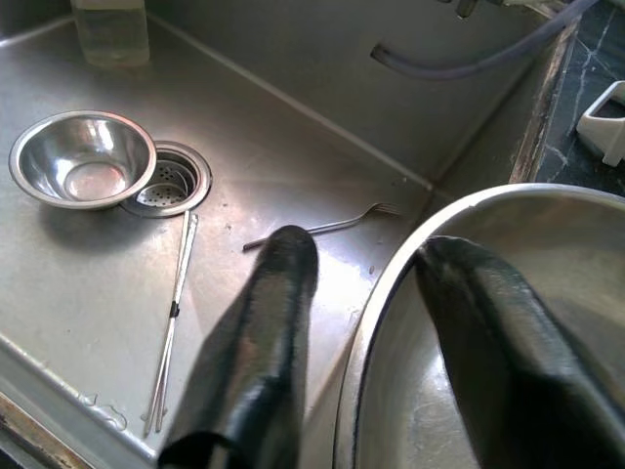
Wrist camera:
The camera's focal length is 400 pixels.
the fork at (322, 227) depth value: 0.433 metres
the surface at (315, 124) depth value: 0.517 metres
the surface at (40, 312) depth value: 0.329 metres
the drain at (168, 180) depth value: 0.436 metres
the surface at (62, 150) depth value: 0.392 metres
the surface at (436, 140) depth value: 0.450 metres
